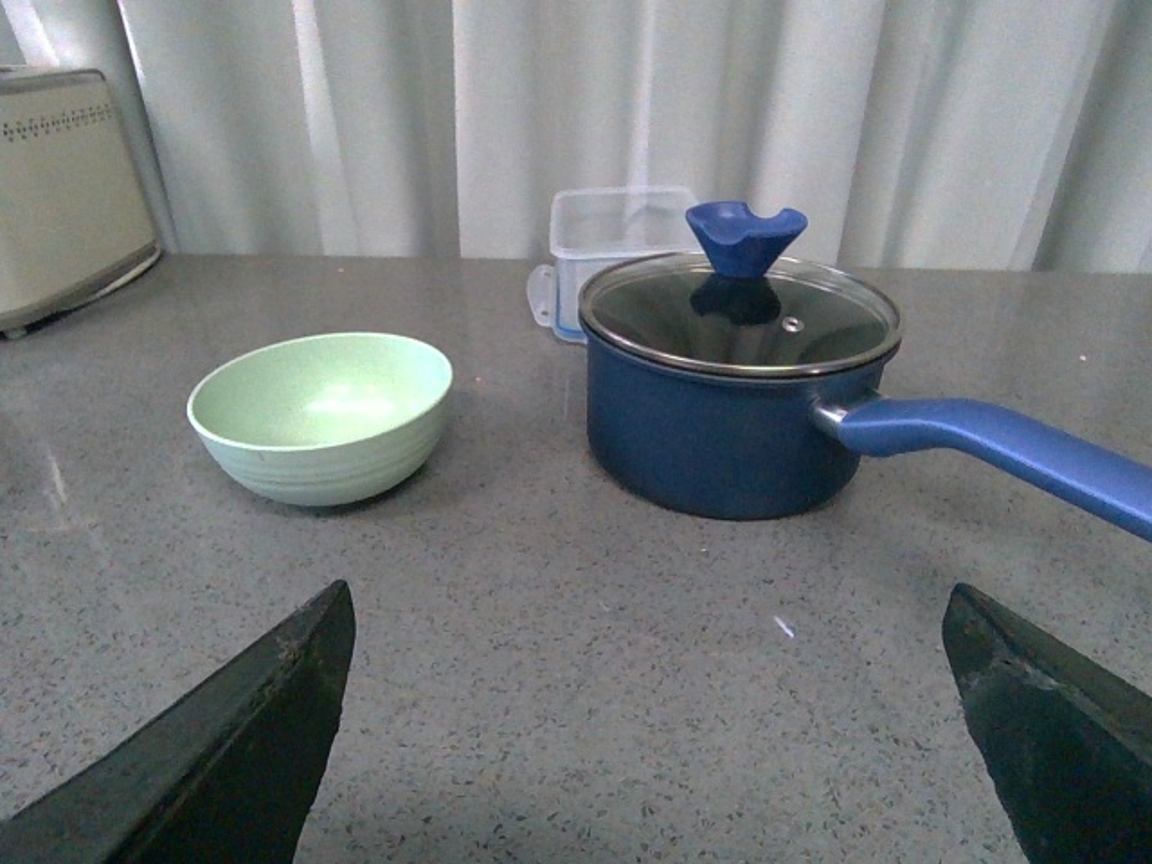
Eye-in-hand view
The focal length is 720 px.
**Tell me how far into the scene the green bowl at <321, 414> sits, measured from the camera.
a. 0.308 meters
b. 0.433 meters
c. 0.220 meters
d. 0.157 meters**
b

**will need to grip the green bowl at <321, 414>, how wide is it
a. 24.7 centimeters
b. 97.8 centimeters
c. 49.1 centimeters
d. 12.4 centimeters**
d

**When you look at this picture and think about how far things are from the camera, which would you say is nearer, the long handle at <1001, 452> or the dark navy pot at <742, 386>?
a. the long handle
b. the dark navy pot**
a

